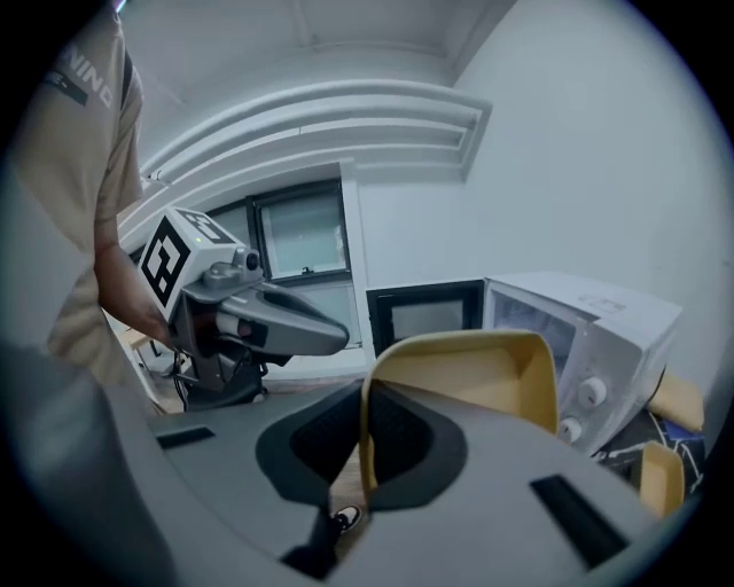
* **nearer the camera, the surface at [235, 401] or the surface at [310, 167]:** the surface at [235, 401]
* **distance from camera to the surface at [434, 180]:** 123 cm
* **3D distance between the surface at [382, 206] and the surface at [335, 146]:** 63 cm
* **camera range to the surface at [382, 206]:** 126 cm
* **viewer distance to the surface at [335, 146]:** 111 cm
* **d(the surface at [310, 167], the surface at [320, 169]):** 8 cm
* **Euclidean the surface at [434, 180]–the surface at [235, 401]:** 202 cm
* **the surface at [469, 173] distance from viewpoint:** 114 cm
